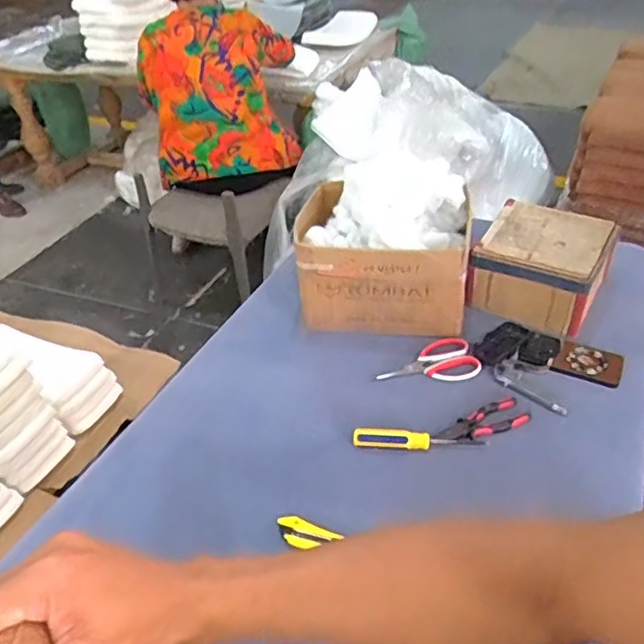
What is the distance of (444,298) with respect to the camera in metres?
1.083

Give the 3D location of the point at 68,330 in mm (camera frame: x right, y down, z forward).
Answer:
(-925, 31, 2243)

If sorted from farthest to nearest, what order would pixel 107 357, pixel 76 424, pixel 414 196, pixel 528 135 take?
pixel 528 135 → pixel 107 357 → pixel 76 424 → pixel 414 196

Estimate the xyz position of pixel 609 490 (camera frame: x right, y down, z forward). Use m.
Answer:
(0.411, 0.241, 0.885)

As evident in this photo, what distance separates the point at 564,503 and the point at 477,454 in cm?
13.7

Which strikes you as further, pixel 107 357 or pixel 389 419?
pixel 107 357

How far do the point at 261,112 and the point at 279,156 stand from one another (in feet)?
0.585

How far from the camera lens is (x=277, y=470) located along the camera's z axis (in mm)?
932

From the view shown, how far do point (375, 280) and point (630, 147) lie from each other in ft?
3.873

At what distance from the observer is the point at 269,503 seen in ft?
2.891

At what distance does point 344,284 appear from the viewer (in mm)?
1095

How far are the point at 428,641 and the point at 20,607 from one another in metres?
0.219

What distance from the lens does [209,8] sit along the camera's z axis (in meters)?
2.117

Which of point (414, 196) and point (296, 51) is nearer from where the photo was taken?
point (414, 196)

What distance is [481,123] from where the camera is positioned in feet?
8.291

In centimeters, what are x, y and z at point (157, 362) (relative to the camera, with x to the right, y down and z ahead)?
(-58.4, 14.4, 218.9)

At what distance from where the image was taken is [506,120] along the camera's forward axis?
245.8cm

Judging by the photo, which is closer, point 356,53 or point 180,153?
point 180,153

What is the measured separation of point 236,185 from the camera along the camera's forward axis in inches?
93.00

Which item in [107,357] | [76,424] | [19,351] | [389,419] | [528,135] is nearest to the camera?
[389,419]

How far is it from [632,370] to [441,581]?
816 mm

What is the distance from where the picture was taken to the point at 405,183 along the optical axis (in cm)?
112.1

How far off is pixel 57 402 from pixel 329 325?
3.257 ft
